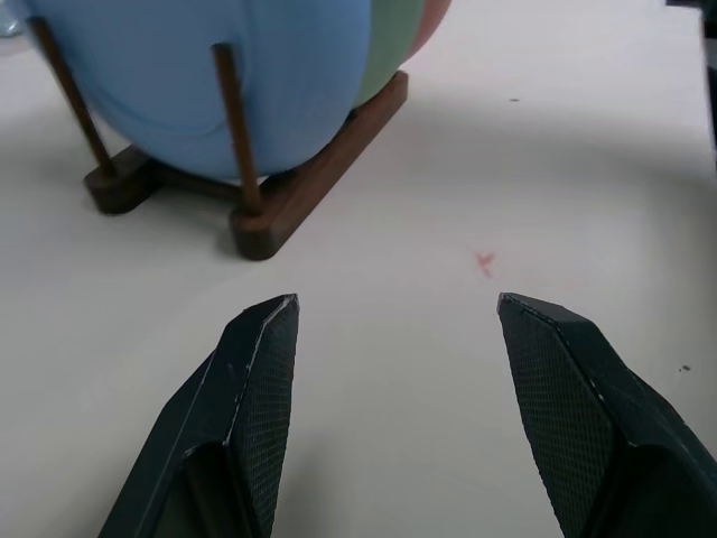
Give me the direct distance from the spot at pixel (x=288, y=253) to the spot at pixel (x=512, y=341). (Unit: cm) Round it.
around 15 centimetres
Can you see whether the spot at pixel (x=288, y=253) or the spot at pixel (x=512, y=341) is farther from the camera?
the spot at pixel (x=288, y=253)
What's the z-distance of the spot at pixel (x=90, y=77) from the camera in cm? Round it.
around 21 centimetres
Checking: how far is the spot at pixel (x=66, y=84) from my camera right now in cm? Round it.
around 21 centimetres
